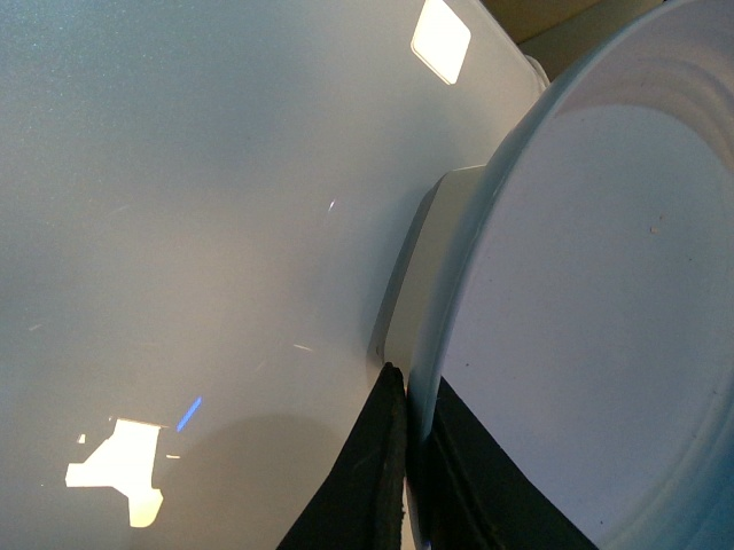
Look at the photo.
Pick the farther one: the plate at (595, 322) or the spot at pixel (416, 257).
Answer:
Farther: the spot at pixel (416, 257)
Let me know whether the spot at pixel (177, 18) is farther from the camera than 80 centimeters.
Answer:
No
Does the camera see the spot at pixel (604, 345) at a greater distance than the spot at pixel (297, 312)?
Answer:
No
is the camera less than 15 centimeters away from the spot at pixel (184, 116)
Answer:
No
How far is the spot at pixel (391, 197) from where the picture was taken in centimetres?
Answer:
I'd estimate 47.1 centimeters.
